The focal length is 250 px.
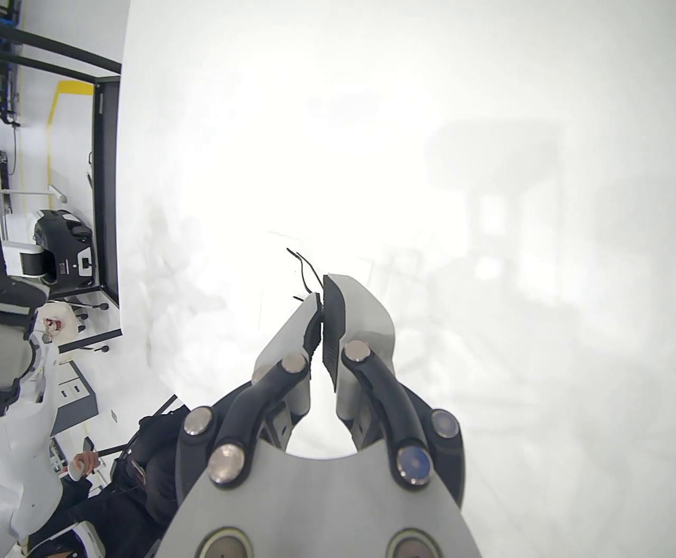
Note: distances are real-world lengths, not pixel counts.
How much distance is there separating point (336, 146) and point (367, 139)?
27 mm

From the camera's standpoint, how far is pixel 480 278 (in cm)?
17.4

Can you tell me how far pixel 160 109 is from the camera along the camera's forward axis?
31.1 cm

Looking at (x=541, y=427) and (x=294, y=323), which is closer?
(x=294, y=323)

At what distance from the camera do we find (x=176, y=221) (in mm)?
332

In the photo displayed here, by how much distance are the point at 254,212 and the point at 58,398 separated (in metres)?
3.130

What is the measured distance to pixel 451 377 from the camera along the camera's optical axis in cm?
19.5

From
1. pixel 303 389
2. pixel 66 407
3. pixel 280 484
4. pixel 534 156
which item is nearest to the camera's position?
pixel 280 484

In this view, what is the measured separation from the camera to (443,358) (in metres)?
0.195

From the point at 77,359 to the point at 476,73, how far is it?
347.3 centimetres

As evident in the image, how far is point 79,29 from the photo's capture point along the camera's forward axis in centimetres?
142.5

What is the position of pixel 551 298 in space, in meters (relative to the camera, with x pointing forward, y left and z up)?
(0.155, -0.137, -0.016)

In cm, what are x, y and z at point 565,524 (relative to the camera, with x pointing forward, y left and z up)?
(16.6, -17.4, -18.7)

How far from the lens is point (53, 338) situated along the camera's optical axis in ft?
4.261

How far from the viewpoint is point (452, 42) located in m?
0.156

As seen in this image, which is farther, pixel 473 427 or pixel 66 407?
pixel 66 407

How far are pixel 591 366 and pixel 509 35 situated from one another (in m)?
0.211

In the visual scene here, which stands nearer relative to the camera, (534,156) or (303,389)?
(303,389)

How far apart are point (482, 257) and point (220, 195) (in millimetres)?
266

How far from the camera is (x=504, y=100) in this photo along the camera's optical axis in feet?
0.490

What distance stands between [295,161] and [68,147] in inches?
95.25

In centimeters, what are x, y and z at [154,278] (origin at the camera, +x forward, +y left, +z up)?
(38.6, 27.5, -0.7)

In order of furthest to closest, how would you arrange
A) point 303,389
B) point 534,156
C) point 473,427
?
point 473,427 → point 534,156 → point 303,389
